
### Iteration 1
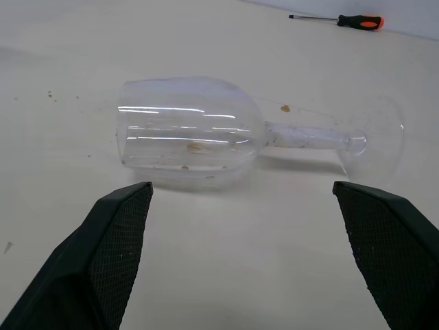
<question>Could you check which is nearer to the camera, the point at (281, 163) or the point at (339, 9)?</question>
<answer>the point at (281, 163)</answer>

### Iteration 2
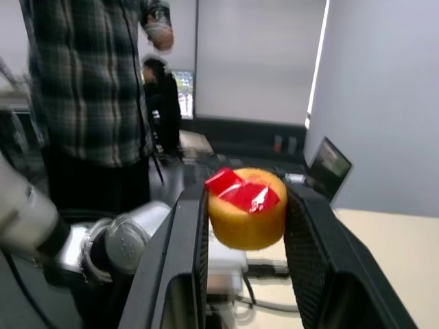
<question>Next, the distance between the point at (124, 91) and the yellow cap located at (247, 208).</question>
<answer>70.4 cm</answer>
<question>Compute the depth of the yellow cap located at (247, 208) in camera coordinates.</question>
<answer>8.6 cm</answer>
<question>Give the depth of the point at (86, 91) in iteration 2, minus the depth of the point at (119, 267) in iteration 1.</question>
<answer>56.2 cm</answer>
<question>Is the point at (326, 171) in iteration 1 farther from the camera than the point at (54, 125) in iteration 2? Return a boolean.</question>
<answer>false</answer>
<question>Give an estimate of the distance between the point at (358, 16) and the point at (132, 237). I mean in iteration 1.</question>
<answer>60.9 cm</answer>
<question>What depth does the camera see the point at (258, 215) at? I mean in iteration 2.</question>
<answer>8.5 cm</answer>
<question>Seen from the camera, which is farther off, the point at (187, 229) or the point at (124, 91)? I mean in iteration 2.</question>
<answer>the point at (124, 91)</answer>
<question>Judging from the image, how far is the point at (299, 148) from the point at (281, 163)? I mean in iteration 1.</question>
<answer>2.7 cm</answer>
